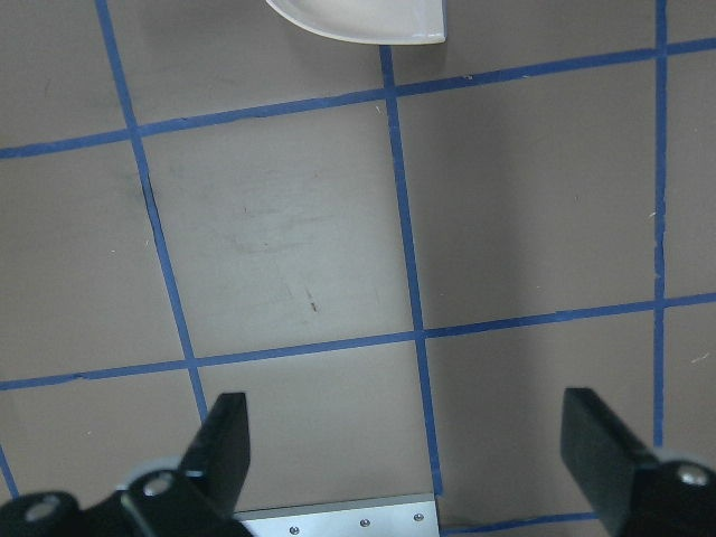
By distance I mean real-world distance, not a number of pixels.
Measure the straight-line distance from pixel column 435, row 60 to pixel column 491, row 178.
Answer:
~11.6 cm.
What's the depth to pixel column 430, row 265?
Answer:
~50.6 cm.
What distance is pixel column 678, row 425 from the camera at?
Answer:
~54.6 cm.
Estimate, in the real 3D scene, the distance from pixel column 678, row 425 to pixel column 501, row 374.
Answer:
~19.8 cm.
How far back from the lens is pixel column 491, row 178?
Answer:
~48.3 cm.
